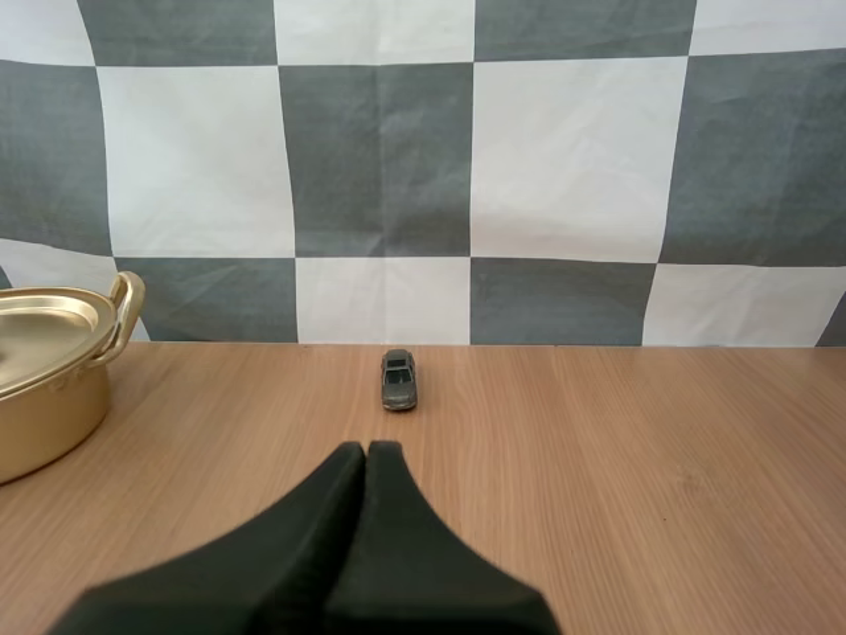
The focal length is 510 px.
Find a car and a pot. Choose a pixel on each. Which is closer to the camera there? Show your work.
Car: pixel (398, 381), depth ~ 38.0 cm
Pot: pixel (53, 376), depth ~ 30.7 cm
Compare the depths: 30.7 < 38.0
Closer to the camera: pot
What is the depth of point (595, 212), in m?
0.419
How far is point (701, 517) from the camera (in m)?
0.290
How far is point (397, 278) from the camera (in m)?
0.459
